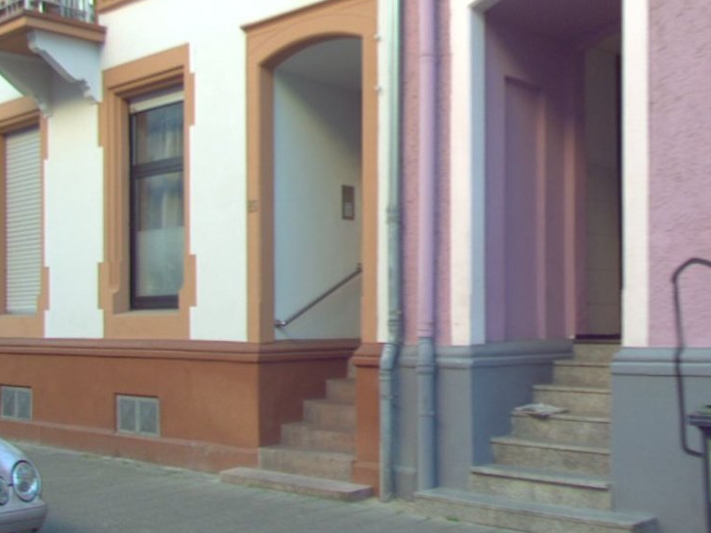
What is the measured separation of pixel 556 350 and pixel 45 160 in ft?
21.9

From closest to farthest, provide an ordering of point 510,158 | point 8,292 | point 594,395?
point 594,395 < point 510,158 < point 8,292

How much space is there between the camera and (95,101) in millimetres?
10730

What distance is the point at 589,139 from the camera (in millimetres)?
8245

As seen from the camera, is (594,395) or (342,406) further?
(342,406)

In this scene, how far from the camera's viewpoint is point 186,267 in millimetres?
10015

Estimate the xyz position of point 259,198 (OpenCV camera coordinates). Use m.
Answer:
(-0.83, -0.59, 8.80)

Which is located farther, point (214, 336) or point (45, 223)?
point (45, 223)

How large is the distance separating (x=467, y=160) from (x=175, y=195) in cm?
449

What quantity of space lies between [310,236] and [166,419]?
226 centimetres

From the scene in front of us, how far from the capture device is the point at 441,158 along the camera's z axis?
7.29 meters

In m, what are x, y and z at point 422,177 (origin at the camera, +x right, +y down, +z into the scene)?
(0.51, -0.63, 7.20)

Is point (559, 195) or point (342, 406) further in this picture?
point (342, 406)

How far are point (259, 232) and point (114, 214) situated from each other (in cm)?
252

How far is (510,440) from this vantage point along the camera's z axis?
281 inches

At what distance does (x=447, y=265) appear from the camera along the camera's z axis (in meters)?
7.19

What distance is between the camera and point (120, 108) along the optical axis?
35.0ft

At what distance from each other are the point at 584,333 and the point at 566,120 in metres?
1.74

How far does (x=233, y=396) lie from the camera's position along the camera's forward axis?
29.0 feet

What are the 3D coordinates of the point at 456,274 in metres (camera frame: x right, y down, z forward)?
(0.75, 0.06, 7.10)

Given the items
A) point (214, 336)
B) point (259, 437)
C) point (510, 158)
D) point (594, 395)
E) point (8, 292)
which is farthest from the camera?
point (8, 292)

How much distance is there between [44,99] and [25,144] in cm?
111

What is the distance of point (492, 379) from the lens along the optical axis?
23.2ft
